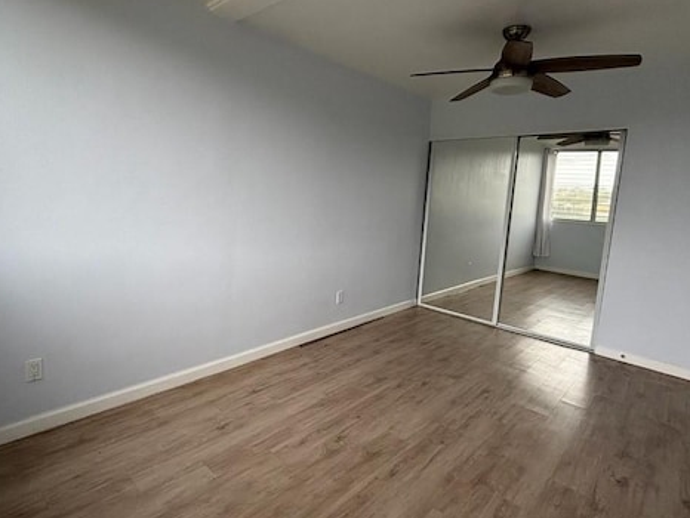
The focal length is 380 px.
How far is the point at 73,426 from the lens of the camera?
2050 millimetres

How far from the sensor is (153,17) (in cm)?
209

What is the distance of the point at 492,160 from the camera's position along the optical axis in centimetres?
470

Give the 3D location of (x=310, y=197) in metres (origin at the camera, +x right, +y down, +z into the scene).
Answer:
(-0.31, -0.54, 3.26)

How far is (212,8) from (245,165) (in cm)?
100

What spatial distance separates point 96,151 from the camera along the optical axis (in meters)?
1.96

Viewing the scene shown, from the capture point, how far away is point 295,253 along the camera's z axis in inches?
128

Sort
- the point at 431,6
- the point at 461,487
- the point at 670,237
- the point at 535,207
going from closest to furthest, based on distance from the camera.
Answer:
the point at 461,487, the point at 431,6, the point at 670,237, the point at 535,207

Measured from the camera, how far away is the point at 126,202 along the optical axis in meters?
2.12

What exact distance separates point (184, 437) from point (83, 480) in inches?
19.2

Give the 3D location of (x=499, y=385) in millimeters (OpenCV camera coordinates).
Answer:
(1127, 927, 2997)

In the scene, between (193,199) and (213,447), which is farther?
(193,199)

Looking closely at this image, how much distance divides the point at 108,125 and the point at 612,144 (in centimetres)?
495

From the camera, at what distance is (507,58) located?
7.58 feet

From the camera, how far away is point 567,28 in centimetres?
260

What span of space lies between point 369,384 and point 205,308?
51.4 inches

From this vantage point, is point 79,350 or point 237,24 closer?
point 79,350

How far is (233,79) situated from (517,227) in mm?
4540

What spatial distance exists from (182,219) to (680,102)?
3957mm

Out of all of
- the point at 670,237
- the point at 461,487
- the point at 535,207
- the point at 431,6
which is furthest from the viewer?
the point at 535,207

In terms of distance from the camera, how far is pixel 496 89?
8.22 feet

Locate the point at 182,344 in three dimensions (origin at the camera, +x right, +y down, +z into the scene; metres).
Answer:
(-1.11, 0.57, 2.55)

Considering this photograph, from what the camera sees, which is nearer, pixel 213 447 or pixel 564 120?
pixel 213 447
